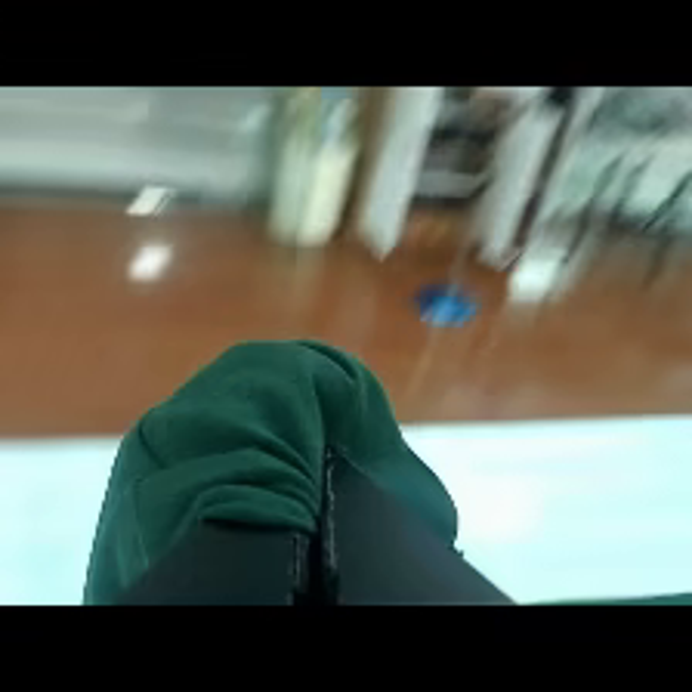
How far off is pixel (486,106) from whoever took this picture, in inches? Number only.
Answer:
102
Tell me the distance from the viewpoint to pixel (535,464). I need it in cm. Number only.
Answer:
102
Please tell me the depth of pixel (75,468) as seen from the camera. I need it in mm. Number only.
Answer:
837
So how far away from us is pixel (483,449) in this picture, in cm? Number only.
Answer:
103
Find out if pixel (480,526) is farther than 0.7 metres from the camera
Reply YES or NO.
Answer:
YES
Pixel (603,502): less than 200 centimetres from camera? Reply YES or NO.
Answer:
YES
